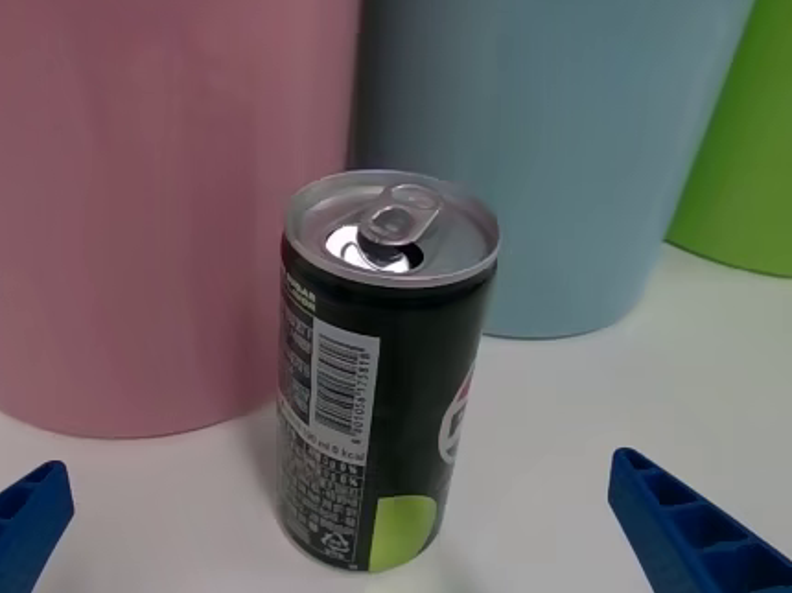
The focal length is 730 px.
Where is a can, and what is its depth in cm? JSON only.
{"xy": [387, 365], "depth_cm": 16.4}
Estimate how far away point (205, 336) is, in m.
0.23
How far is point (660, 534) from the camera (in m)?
0.12
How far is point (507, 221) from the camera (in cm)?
27.7
